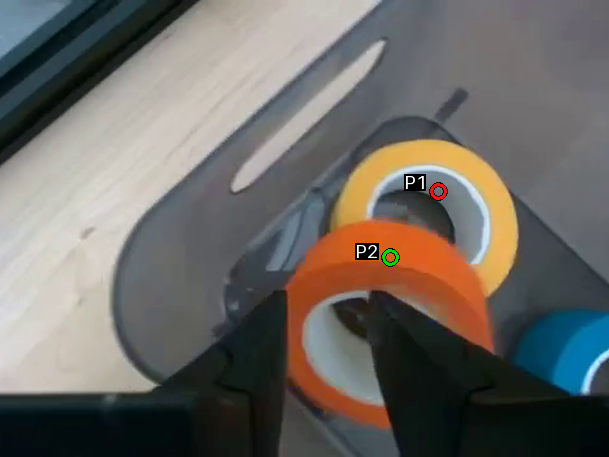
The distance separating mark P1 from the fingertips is 6.6 centimeters.
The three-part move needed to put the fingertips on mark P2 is 1.5 centimeters to the right, 1.5 centimeters up and 0.2 centimeters back.
